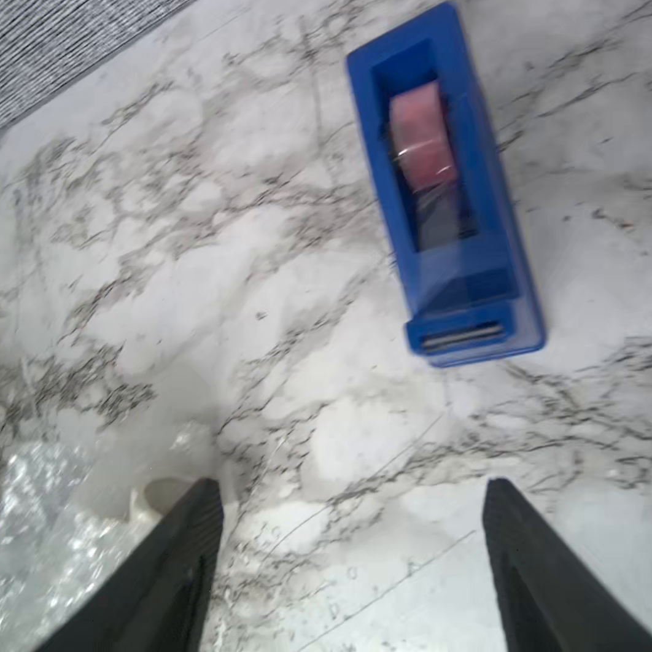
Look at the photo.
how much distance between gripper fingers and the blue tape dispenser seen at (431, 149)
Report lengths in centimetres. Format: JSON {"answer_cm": 13.0}
